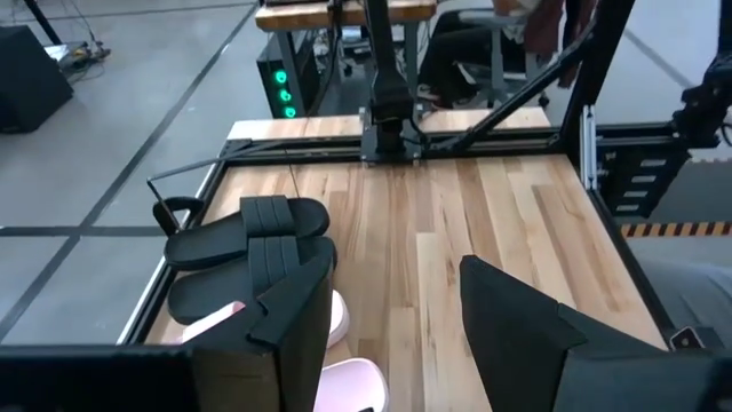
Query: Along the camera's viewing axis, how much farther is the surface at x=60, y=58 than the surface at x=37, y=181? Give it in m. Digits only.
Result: 1.01
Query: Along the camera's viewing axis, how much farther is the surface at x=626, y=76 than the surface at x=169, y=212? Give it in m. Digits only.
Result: 2.01
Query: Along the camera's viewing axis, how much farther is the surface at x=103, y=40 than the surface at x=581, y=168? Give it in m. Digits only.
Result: 3.34
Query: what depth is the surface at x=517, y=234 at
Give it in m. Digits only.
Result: 0.64
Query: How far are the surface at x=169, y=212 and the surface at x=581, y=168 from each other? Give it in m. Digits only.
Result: 0.80
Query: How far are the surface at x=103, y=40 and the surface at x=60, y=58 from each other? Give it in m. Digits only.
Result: 0.85
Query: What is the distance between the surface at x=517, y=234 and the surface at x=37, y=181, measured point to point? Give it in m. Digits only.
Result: 2.95
